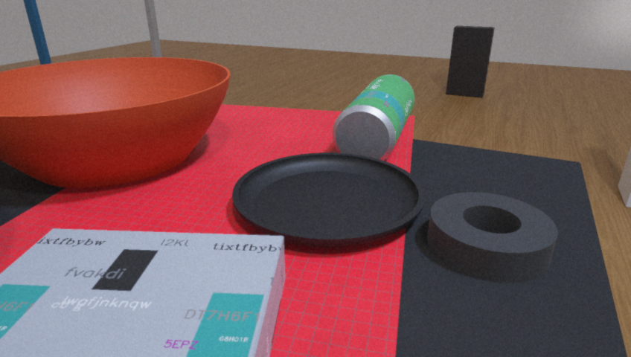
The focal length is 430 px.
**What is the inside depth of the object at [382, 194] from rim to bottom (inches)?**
0.4

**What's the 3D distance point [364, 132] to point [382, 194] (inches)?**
2.4

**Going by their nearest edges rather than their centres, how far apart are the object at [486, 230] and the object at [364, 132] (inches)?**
3.3

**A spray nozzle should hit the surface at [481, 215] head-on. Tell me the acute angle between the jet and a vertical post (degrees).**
90

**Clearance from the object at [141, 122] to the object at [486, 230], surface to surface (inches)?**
7.2

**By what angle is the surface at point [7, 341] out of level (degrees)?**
0

